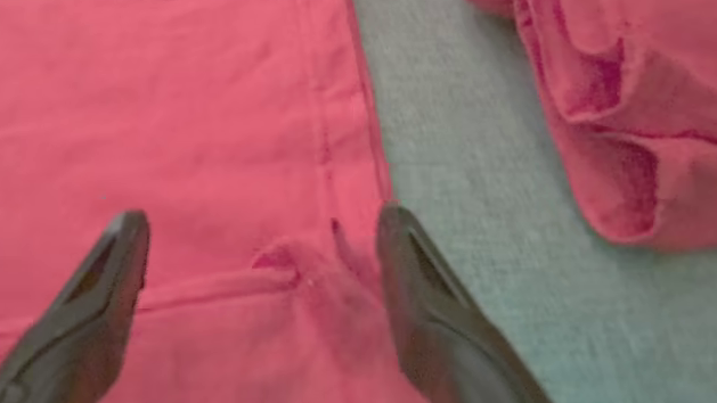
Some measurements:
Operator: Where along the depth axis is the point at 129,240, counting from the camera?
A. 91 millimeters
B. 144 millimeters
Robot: A. 91 millimeters
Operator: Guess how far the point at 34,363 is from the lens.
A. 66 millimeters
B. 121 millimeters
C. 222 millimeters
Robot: A. 66 millimeters
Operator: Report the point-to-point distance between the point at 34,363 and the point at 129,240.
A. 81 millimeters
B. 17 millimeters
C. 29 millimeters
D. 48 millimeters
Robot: C. 29 millimeters
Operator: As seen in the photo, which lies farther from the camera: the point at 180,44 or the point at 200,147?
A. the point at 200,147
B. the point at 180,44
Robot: B. the point at 180,44
